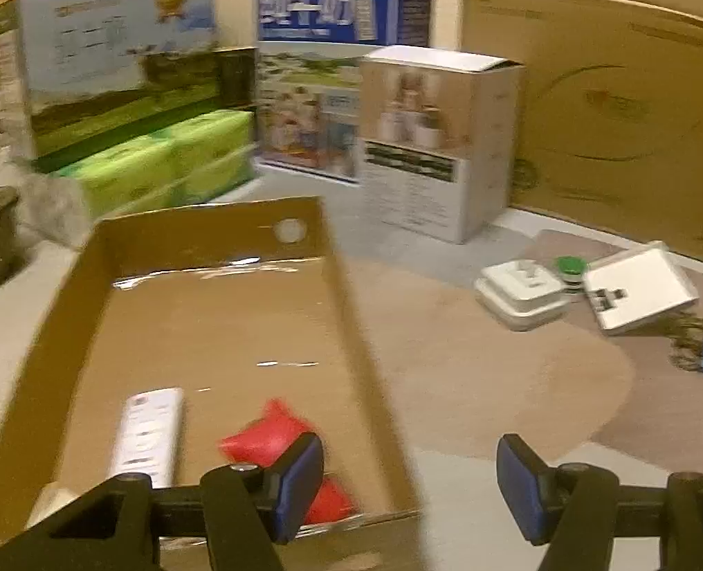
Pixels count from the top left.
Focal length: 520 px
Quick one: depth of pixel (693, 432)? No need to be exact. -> approx. 29 cm
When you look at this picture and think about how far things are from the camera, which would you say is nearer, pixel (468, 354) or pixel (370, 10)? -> pixel (468, 354)
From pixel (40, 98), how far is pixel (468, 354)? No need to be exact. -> approx. 49 cm
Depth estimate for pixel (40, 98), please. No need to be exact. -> approx. 45 cm
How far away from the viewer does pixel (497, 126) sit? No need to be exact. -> approx. 50 cm
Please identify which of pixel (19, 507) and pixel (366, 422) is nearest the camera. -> pixel (19, 507)
